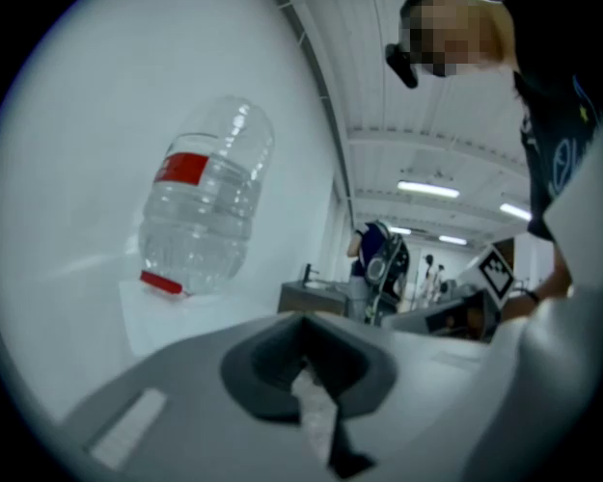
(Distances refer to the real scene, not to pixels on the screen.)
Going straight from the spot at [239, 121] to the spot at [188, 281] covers 0.3 m.
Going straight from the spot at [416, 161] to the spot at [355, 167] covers 1.1 m.
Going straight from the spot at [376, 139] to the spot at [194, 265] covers 2.5 m.
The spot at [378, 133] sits 1.7 m from the camera.
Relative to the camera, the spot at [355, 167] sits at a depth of 2.6 m.
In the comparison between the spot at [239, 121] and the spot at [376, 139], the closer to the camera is the spot at [239, 121].
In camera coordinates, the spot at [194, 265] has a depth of 0.2 m.
